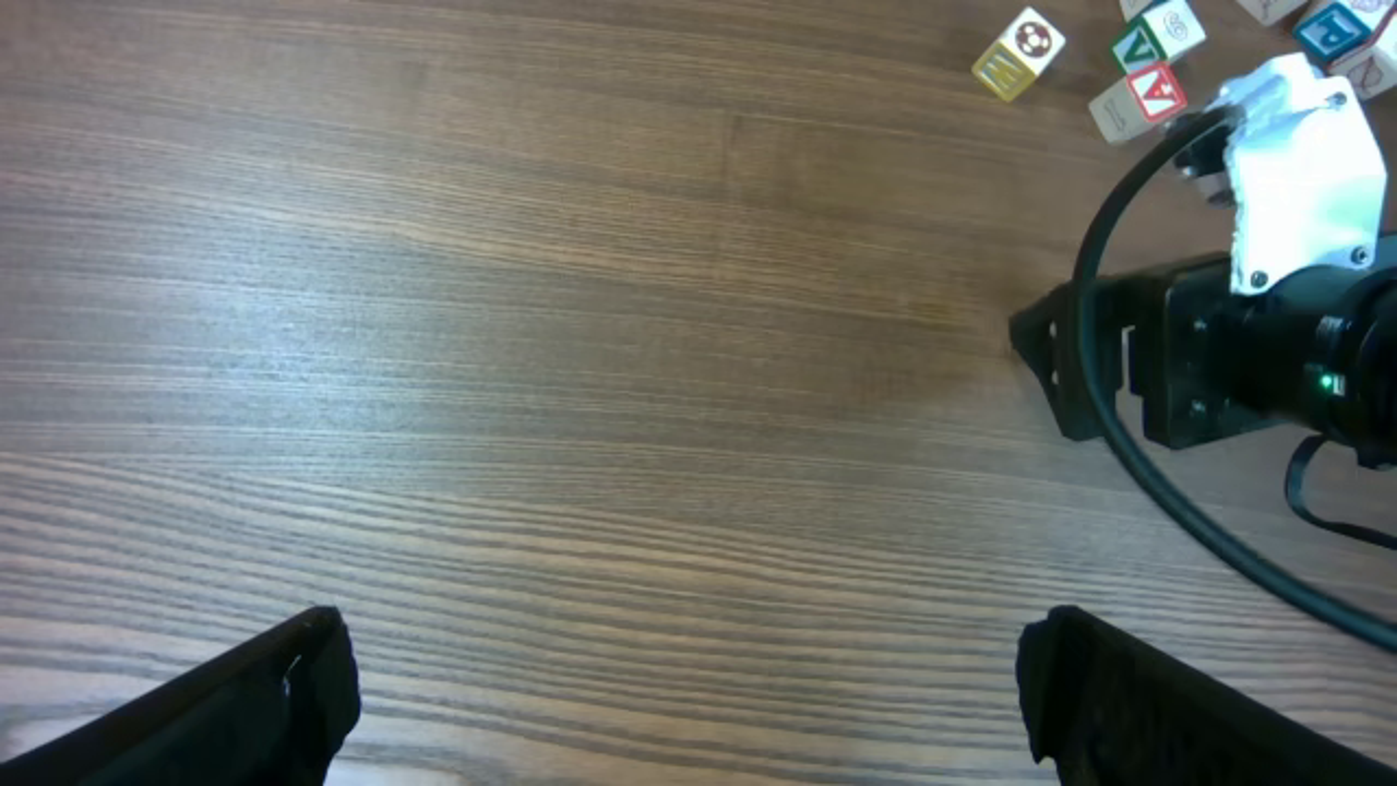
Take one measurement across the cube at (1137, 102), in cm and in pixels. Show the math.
Physical span ≈ 3.2 cm
Opposite edges: (1124, 76), (1149, 127)
Span in the image = √((1149 − 1124)² + (127 − 76)²) = 57 px
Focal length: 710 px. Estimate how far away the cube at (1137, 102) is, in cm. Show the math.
Depth = focal length × physical span ÷ span in the image = 710 × 3.2 ÷ 57 = 39.9 cm
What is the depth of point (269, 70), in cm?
35.9
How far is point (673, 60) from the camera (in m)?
0.389
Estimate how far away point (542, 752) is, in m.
0.335
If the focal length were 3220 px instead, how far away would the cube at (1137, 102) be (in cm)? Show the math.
Depth = focal length × physical span ÷ span in the image = 3220 × 3.2 ÷ 57 = 180.8 cm
